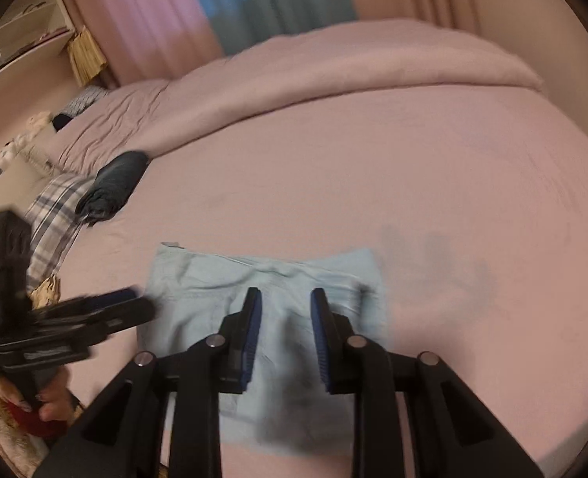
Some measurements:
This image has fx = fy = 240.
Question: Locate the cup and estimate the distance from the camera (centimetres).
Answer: I can't tell, because I don't see any cup.

